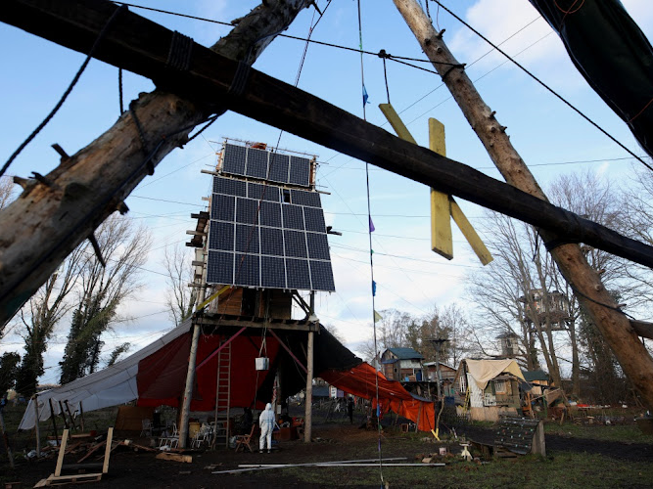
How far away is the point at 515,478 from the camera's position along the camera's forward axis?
7719mm

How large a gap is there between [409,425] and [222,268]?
11.5m

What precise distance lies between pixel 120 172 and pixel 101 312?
112ft

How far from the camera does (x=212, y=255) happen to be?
1184 centimetres

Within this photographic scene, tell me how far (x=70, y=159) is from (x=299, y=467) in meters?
9.45

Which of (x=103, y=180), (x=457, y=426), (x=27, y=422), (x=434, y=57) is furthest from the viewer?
(x=457, y=426)

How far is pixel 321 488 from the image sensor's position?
7.38 m

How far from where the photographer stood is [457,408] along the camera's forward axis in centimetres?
2684

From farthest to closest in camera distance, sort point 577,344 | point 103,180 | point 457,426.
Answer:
point 577,344
point 457,426
point 103,180

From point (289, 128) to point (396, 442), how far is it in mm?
14080

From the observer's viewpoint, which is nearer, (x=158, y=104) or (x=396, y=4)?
(x=158, y=104)

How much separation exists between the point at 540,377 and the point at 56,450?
39.3 metres

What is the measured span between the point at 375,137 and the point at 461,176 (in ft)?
2.78

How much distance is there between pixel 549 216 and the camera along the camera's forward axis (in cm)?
343

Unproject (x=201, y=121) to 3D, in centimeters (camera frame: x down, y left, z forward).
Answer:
(-69, 70, 229)

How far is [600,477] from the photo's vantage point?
764cm

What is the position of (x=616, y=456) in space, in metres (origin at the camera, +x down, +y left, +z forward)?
(5.44, -7.44, 10.22)

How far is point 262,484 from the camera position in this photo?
7778 millimetres

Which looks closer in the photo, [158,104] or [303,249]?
[158,104]

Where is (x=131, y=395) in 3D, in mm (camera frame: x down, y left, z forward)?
(5408, 6962, 14602)

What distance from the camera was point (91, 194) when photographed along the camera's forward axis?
1.74m

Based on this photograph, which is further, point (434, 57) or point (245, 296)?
point (245, 296)

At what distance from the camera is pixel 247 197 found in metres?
14.3
